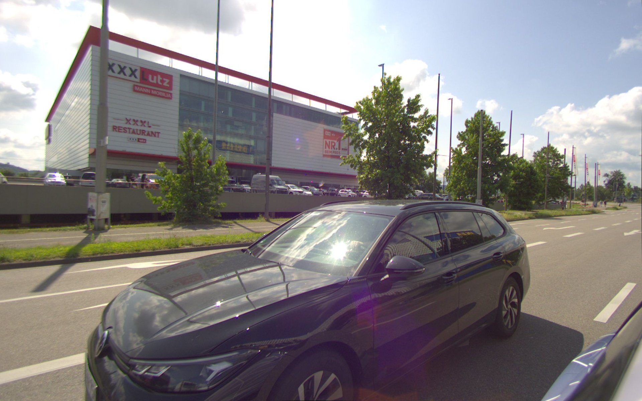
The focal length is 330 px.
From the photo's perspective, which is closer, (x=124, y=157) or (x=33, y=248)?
(x=33, y=248)

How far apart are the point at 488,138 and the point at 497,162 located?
142 inches

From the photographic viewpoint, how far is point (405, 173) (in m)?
24.2

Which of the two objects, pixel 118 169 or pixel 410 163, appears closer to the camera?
pixel 410 163

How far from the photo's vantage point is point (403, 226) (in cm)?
317

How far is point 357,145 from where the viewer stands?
25.0 m

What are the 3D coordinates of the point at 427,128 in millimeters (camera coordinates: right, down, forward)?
(8107, -4818, 24276)

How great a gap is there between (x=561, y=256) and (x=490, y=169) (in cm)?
2821

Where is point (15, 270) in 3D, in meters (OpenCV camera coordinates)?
(-6.05, 1.42, 6.66)

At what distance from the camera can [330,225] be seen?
306cm

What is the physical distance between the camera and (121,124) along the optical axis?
63402 millimetres

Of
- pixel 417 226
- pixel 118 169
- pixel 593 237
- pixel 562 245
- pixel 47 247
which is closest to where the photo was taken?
pixel 417 226

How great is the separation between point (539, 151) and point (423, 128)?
40.5m

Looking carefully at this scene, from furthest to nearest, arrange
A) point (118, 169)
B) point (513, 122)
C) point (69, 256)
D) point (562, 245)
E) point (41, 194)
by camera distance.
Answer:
point (118, 169) → point (513, 122) → point (41, 194) → point (562, 245) → point (69, 256)

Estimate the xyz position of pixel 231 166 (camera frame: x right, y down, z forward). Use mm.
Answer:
(-19995, -6713, 78089)

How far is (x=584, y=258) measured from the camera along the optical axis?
27.7 feet

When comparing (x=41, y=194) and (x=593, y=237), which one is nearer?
(x=593, y=237)

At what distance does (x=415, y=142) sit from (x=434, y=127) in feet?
11.1

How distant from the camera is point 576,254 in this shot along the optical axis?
29.6ft

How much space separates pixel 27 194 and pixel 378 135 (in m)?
20.9

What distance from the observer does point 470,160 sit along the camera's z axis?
34861 mm

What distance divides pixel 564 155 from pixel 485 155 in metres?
27.6

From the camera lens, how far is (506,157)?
1346 inches
